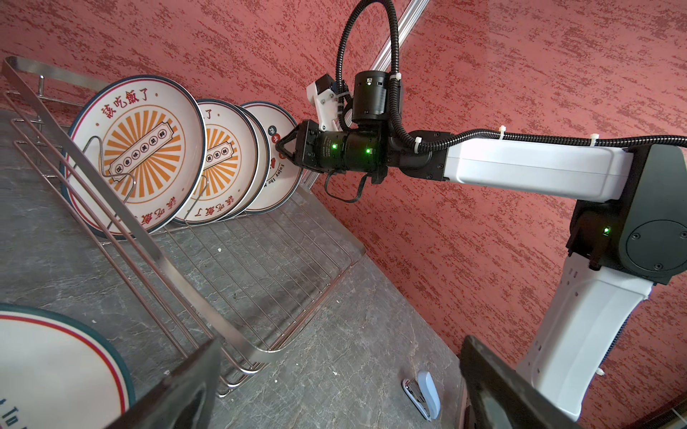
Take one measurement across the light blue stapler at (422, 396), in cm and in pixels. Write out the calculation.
Actual span ≈ 4.4 cm
Opposite edges: (412, 402), (436, 390)
Span in the image = sqrt((436 - 412)^2 + (402 - 390)^2) = 27 px
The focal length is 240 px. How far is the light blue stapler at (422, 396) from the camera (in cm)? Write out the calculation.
Distance = focal length * actual span / span in the image = 240 * 4.4 / 27 = 39.1 cm
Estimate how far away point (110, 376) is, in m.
0.191
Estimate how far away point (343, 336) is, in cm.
41.3
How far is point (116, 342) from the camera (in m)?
0.224
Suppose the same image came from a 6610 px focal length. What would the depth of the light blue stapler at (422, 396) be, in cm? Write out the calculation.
Distance = focal length * actual span / span in the image = 6610 * 4.4 / 27 = 1077.2 cm
